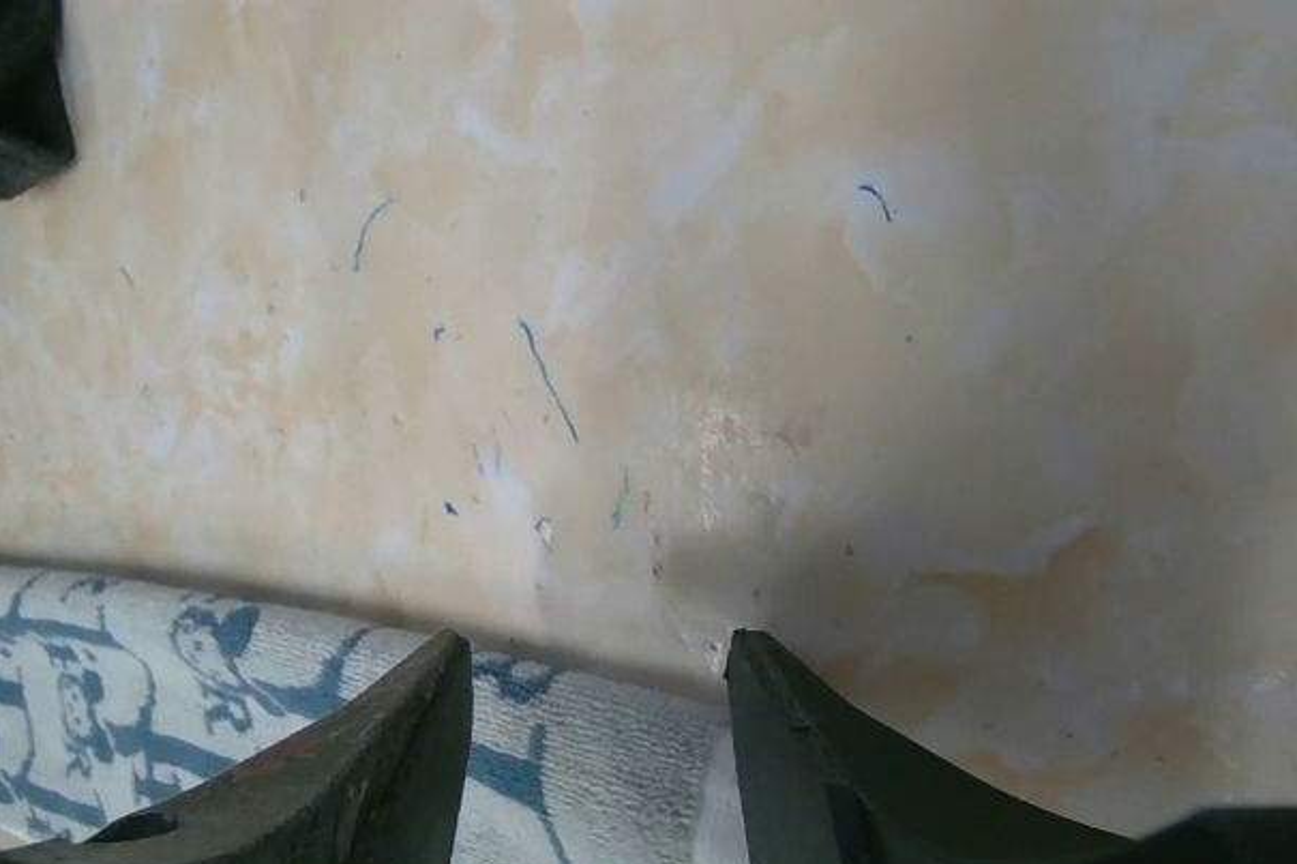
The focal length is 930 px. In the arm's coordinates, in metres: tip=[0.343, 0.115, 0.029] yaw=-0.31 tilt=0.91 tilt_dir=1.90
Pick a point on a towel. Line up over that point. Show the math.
Towel: pixel (43, 665)
Where the gripper would land: (665, 624)
Error right in the image ~ -0.252 m
Error up in the image ~ -0.061 m
Image right, in the arm's axes = (cos(yaw), sin(yaw)) = (cos(-0.31), sin(-0.31)) = (0.952, -0.305)
Image up, in the arm's axes = (-sin(yaw), cos(yaw)) = (0.305, 0.952)
Move = error right * image right + error up * image up = -0.252 * (0.952, -0.305) + (-0.061) * (0.305, 0.952) = (-0.259, 0.019) m
Goal = tip + move = (0.343, 0.115) + (-0.259, 0.019) = (0.084, 0.134) m
Distance to move = sqrt((-0.259)**2 + 0.019**2) = 0.260 m
Lined up to begin with (within 0.02 m)? 0.260 >= 0.02, so no
